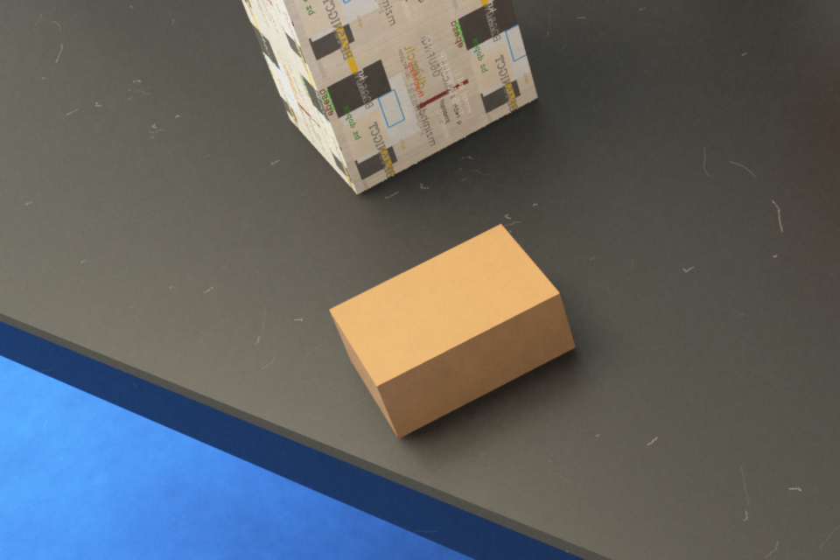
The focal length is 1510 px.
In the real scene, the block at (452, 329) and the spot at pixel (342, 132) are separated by 11.6 centimeters, point to point.
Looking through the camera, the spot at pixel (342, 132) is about 54.3 centimeters away.
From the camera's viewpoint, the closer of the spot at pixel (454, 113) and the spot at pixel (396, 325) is the spot at pixel (396, 325).
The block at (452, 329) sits 45.6 centimeters from the camera.
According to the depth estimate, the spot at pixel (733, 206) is 49.9 centimeters from the camera.
